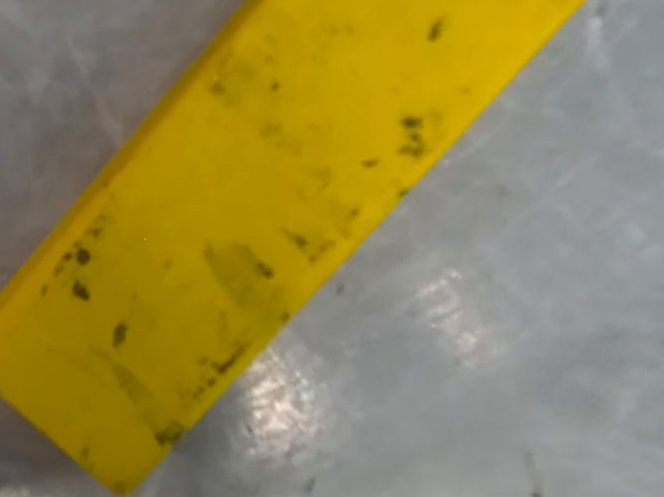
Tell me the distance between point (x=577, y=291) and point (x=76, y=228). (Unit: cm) 7.8 cm.
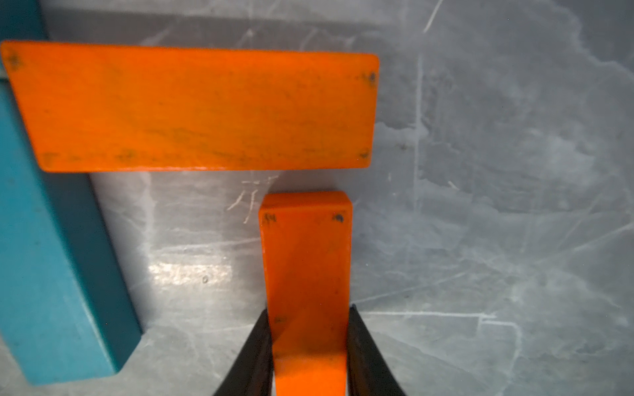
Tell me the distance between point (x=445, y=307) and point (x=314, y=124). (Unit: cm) 10.3 cm.
